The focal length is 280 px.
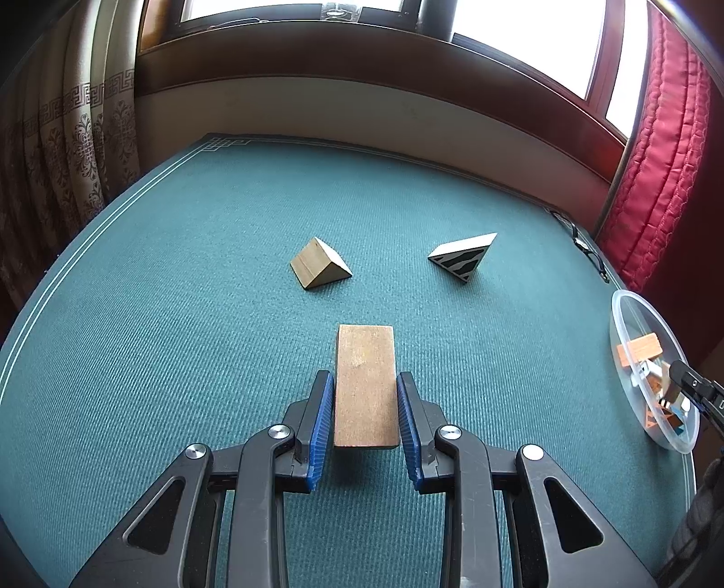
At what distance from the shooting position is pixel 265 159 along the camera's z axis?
33.6cm

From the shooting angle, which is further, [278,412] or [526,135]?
[526,135]

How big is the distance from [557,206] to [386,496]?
2.091 feet

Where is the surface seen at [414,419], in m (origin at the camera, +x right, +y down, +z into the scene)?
(0.018, 0.038, 0.086)

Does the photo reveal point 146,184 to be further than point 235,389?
Yes

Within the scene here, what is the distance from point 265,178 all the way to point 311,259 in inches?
6.92

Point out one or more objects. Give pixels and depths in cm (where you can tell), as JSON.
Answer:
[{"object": "striped wedge", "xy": [464, 257], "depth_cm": 21.4}, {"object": "green table", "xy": [136, 317], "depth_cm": 14.4}, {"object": "clear bowl", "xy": [634, 317]}, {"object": "flat wooden block", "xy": [365, 385], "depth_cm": 11.6}, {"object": "plain wooden wedge", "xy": [320, 263], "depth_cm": 18.6}]

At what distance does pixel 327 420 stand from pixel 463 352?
0.110m

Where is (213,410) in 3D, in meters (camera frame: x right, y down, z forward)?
(-0.076, 0.054, 0.121)

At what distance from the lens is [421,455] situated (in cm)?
7.2

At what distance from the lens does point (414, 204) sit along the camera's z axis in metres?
0.309

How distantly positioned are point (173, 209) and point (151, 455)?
0.789ft

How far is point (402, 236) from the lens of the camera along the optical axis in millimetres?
256

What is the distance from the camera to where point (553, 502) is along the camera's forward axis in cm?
4.7

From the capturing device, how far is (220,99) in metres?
0.356

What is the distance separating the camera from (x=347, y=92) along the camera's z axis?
1.200ft

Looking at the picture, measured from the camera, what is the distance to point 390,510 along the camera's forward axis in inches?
4.11

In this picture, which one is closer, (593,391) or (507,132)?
(593,391)
